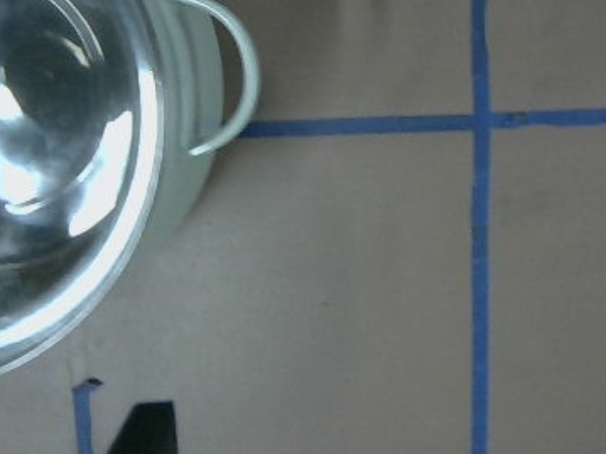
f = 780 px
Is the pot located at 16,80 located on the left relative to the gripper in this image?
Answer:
Yes
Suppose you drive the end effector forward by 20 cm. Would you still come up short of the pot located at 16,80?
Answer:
Yes
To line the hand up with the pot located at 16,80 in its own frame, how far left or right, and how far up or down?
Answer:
Left: 18.8 cm and up: 6.2 cm
